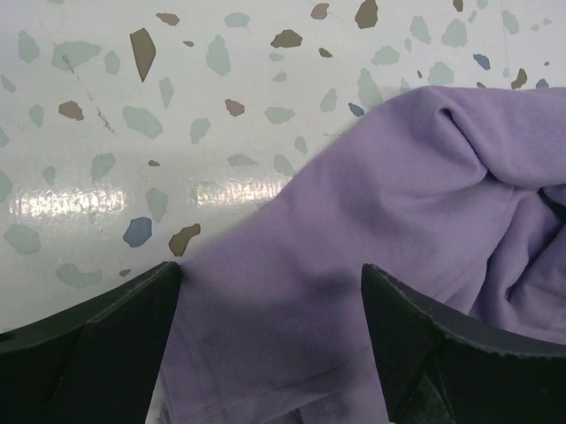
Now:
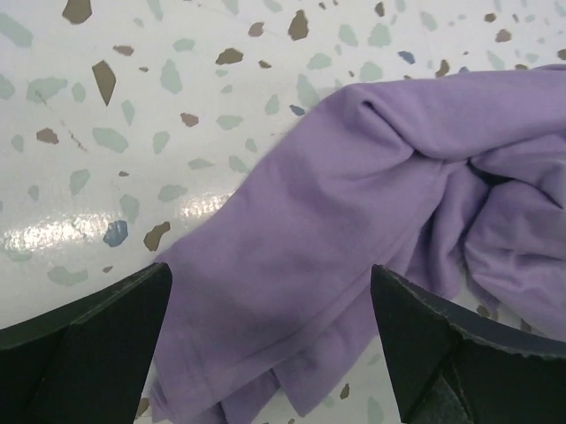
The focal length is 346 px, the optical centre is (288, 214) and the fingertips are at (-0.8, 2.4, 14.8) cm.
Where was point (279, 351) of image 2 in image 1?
[309, 389]
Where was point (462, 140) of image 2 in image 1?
[547, 167]
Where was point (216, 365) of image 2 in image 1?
[235, 396]
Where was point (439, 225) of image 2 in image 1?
[502, 258]
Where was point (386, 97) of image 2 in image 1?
[467, 107]
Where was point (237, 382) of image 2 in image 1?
[258, 417]
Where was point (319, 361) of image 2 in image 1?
[354, 407]
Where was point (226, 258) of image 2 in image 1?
[259, 273]
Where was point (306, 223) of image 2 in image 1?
[357, 241]
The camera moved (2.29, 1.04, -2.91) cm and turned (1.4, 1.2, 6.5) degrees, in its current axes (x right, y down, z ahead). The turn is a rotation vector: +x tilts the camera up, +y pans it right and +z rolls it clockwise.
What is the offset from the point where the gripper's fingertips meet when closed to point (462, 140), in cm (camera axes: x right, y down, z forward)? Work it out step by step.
Match in image 1: (547, 167)
Lens distortion: small
Without the rotation = (547, 167) rotated by (-1.4, -1.2, -6.5) degrees = (529, 148)
Shift in x = 529 - 462 = 67 px
Pixels from centre = 529 - 288 = 241 px
Depth = (focal length * move right - pixels from centre * move ahead) / shift = (346 * 2.29 - 241 * (-2.91)) / 67 = (792.34 - (-701.31)) / 67 = 1493.65 / 67 = 22.3 cm
Right of the camera ≈ 11.4 cm
Down from the camera ≈ -4.9 cm
Offset = (right, down, depth) - fingertips = (11.4, -4.9, 22.3) - (-0.8, 2.4, 14.8) = (12.2, -7.3, 7.5) cm
Between the fingers? no
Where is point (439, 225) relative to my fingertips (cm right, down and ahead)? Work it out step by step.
Match in image 1: (502, 258)
Lens distortion: small
Without the rotation = (502, 258) rotated by (-1.4, -1.2, -6.5) degrees = (497, 242)
Shift in x = 497 - 439 = 58 px
Pixels from centre = 497 - 288 = 209 px
Depth = (focal length * move right - pixels from centre * move ahead) / shift = (346 * 2.29 - 209 * (-2.91)) / 58 = (792.34 - (-608.19)) / 58 = 1400.53 / 58 = 24.1 cm
Right of the camera = (x - centre x) * depth / focal length = (439 - 288) * 24.1 / 346 = 10.5 cm
Down from the camera = (y - centre y) * depth / focal length = (225 - 214) * 24.1 / 346 = 0.8 cm
Offset = (right, down, depth) - fingertips = (10.5, 0.8, 24.1) - (-0.8, 2.4, 14.8) = (11.3, -1.6, 9.3) cm
Between the fingers? no
